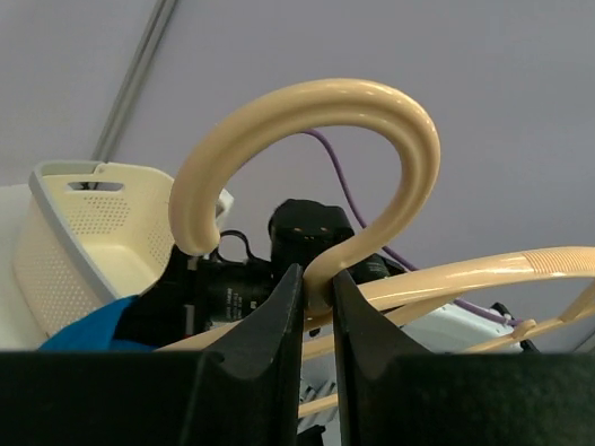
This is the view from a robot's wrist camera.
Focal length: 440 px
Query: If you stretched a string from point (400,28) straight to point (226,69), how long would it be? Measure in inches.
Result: Approx. 14.0 inches
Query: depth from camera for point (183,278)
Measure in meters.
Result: Approx. 0.390 meters
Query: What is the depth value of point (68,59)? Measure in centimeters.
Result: Approx. 82.8 centimeters
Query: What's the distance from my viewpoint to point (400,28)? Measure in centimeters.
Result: Approx. 75.6 centimeters
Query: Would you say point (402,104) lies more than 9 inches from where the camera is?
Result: Nope
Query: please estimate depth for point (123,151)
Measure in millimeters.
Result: Approx. 1045 millimeters
